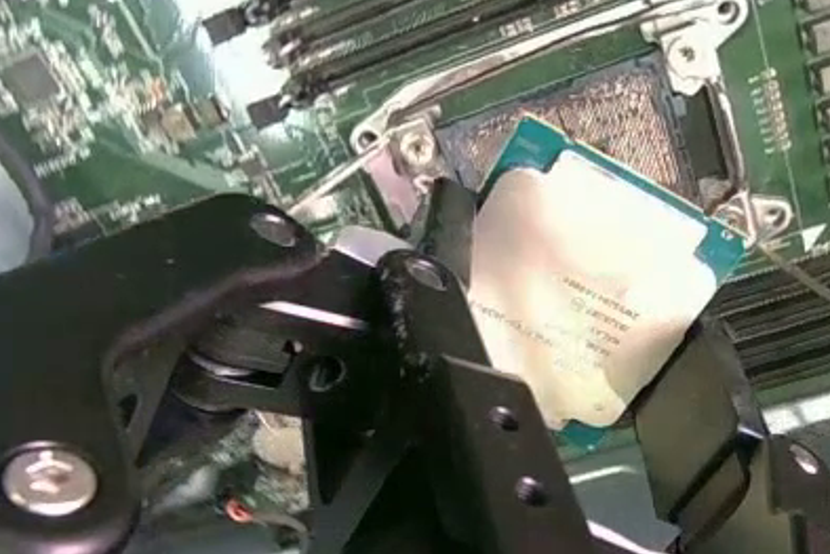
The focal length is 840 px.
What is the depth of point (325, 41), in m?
0.202
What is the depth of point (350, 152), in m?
0.220
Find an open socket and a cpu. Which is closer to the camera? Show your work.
Open socket: pixel (609, 119), depth ~ 21.1 cm
Cpu: pixel (590, 304), depth ~ 14.5 cm
Compare the depths: 14.5 < 21.1
Closer to the camera: cpu
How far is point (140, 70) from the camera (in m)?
0.210
